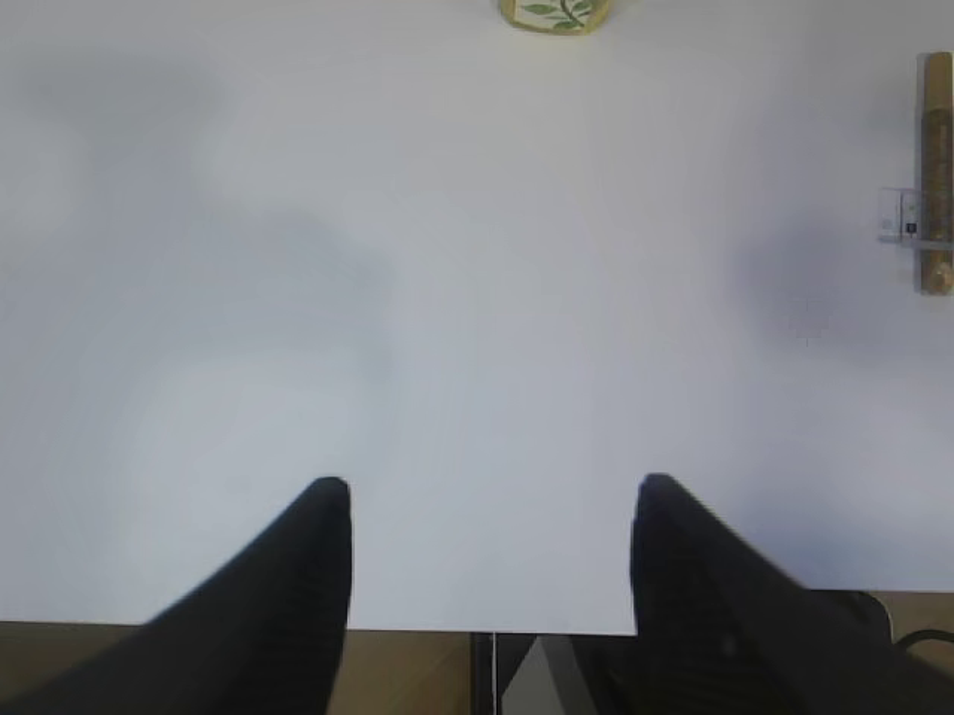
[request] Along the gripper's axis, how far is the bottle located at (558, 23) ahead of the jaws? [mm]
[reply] Roughly 318 mm.
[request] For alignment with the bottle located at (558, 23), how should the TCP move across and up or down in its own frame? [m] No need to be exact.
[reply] The gripper should go 0.04 m to the right and 0.09 m up.
